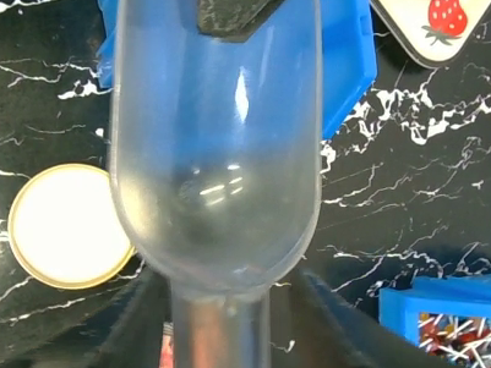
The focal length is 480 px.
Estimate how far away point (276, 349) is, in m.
0.411
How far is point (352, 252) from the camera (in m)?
0.441
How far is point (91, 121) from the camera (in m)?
0.338
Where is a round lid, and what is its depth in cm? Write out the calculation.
Location: (66, 236)
Endpoints: (46, 170), (85, 288)
Span in pixels = √((85 − 46)² + (288 − 170)²) = 124 px
True span ≈ 8.5 cm
Distance = focal length × true span ÷ span in pixels = 480 × 8.5 ÷ 124 = 32.9 cm
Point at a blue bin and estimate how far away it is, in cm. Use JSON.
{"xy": [347, 28], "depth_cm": 30.0}
